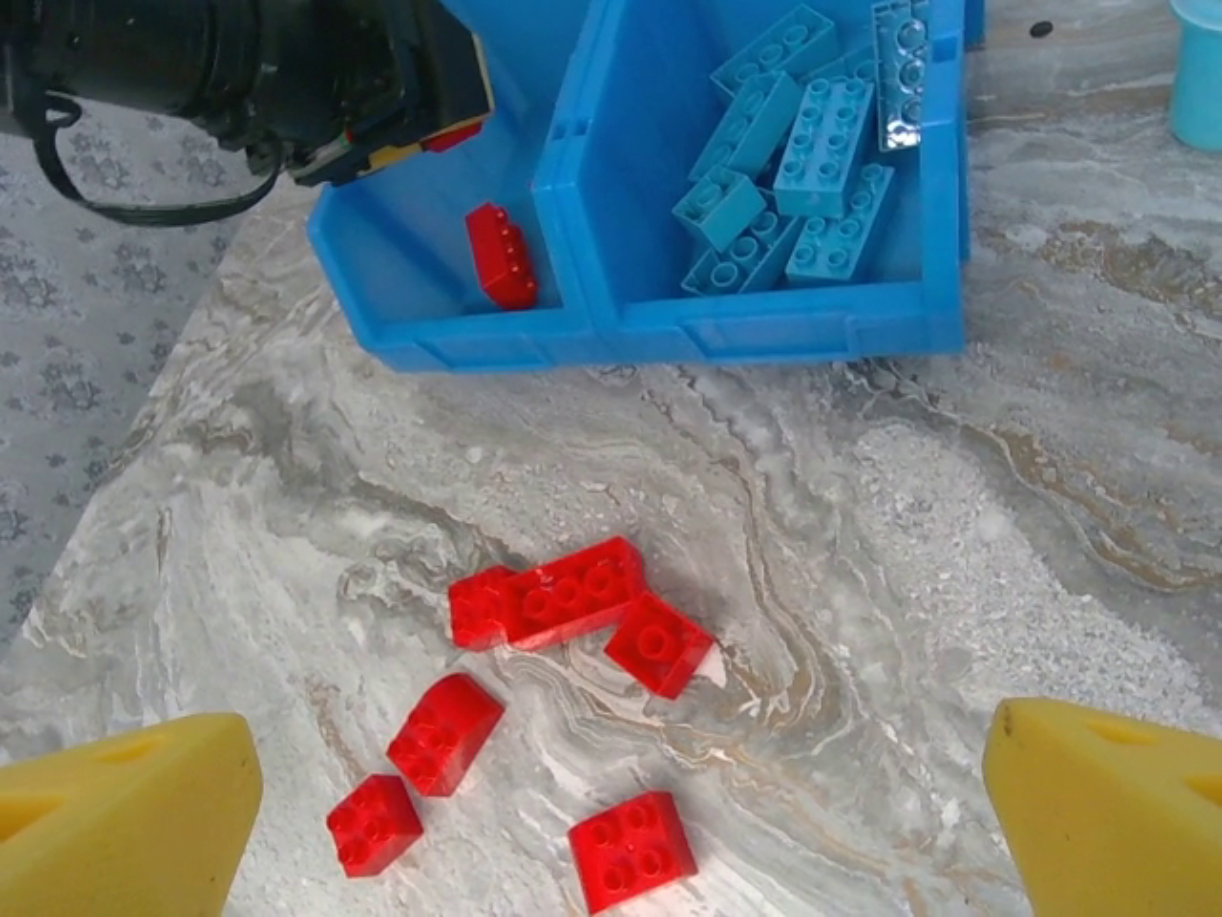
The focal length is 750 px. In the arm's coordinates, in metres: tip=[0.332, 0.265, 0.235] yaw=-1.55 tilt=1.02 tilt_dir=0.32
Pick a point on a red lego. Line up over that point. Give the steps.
Red lego: pixel (631, 849)
Going straight down, the gripper lands at: (891, 820)
Gap right in the picture ≈ -0.093 m
Gap up in the picture ≈ -0.007 m
Picture right, in the arm's axes = (cos(yaw), sin(yaw)) = (cos(-1.55), sin(-1.55)) = (0.021, -1.000)
Picture up, in the arm's axes = (-sin(yaw), cos(yaw)) = (1.000, 0.021)
Move = gap right · picture right + gap up · picture up = -0.093 · (0.021, -1.000) + (-0.007) · (1.000, 0.021) = (-0.009, 0.093) m
Goal = tip + move = (0.332, 0.265) + (-0.009, 0.093) = (0.323, 0.358) m
Distance to move = √((-0.009)² + 0.093²) = 0.093 m
Lined up already (within 0.02 m)? 0.093 ≥ 0.02, so no
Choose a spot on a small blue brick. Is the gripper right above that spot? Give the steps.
Small blue brick: pixel (833, 249)
Going straight down, the gripper lands at: (891, 820)
Gap right in the picture ≈ 0.024 m (measured in the arm's xy plane; from this camera angle, the point appears left of the landing spot)
Gap up in the picture ≈ 0.234 m
Picture right, in the arm's axes = (cos(yaw), sin(yaw)) = (cos(-1.55), sin(-1.55)) = (0.021, -1.000)
Picture up, in the arm's axes = (-sin(yaw), cos(yaw)) = (1.000, 0.021)
Move = gap right · picture right + gap up · picture up = 0.024 · (0.021, -1.000) + 0.234 · (1.000, 0.021) = (0.235, -0.019) m
Goal = tip + move = (0.332, 0.265) + (0.235, -0.019) = (0.567, 0.246) m
Distance to move = √(0.235² + (-0.019)²) = 0.236 m
Lined up (within 0.02 m)? 0.236 ≥ 0.02, so no
